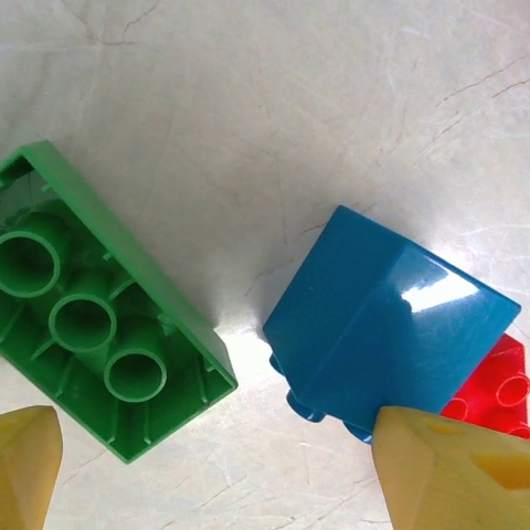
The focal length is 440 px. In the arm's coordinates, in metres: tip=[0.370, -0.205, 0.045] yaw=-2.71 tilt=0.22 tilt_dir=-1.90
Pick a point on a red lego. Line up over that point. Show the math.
Red lego: pixel (491, 400)
Spot straight below the gripper: (216, 421)
Gap right in the picture ≈ 0.071 m
Gap up in the picture ≈ -0.004 m
Picture right, in the arm's axes = (cos(yaw), sin(yaw)) = (cos(-2.71), sin(-2.71)) = (-0.908, -0.418)
Picture up, in the arm's axes = (-sin(yaw), cos(yaw)) = (0.418, -0.908)
Move = gap right × picture right + gap up × picture up = 0.071 × (-0.908, -0.418) + (-0.004) × (0.418, -0.908) = (-0.066, -0.026) m
New position = tip + move = (0.370, -0.205) + (-0.066, -0.026) = (0.304, -0.231) m
Distance to move = √((-0.066)² + (-0.026)²) = 0.071 m
Already lined up (within 0.02 m)? 0.071 ≥ 0.02, so no
